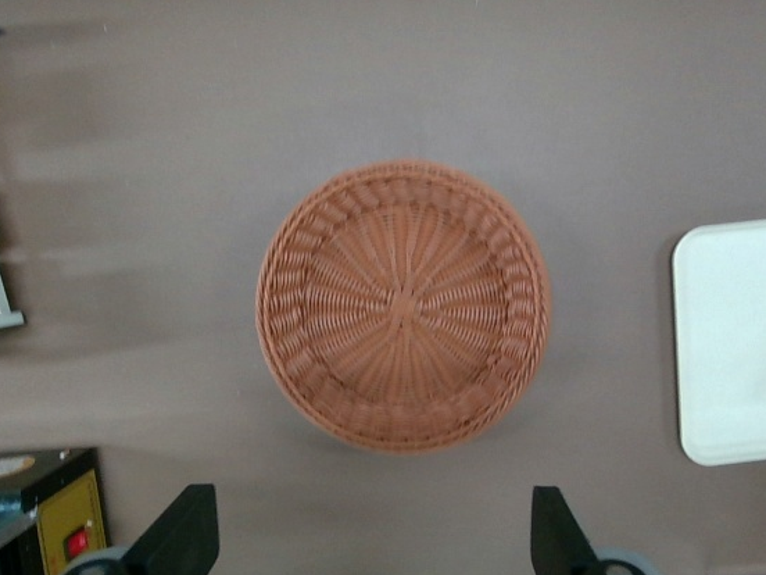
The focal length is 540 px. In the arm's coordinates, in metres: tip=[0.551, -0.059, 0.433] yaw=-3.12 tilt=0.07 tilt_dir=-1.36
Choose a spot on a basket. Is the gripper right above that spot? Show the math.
Basket: at (404, 289)
Spot straight below the gripper: (410, 330)
Error right in the image ≈ -0.006 m
Error up in the image ≈ 0.044 m
Image right, in the arm's axes = (cos(yaw), sin(yaw)) = (cos(-3.12), sin(-3.12)) = (-1.000, -0.022)
Image up, in the arm's axes = (-sin(yaw), cos(yaw)) = (0.022, -1.000)
Move = error right · image right + error up · image up = -0.006 · (-1.000, -0.022) + 0.044 · (0.022, -1.000) = (0.007, -0.044) m
Target = tip + move = (0.551, -0.059) + (0.007, -0.044) = (0.558, -0.103) m
Length of the move = √(0.007² + (-0.044)²) = 0.045 m
Lined up (within 0.02 m)? 0.045 ≥ 0.02, so no
